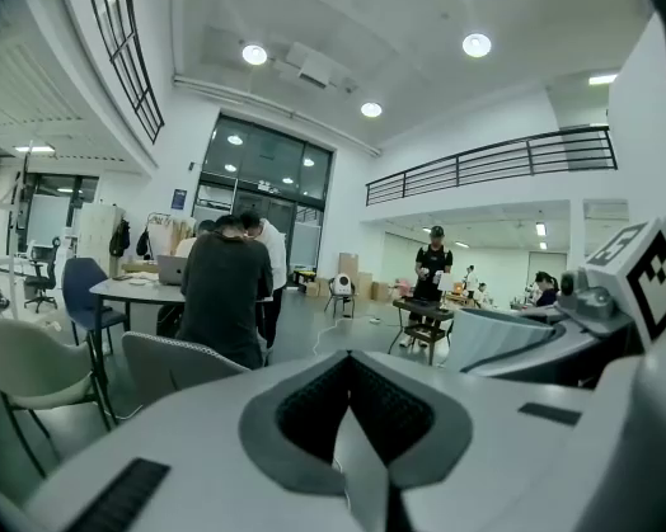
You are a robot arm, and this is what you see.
[INFO] pixel (411,206) range from camera (m): 4.31
[INFO] pixel (393,189) z distance from camera (m): 5.00
[INFO] pixel (238,108) distance from lens (m): 3.74
[INFO] pixel (291,337) → pixel (388,184) length (m): 4.83
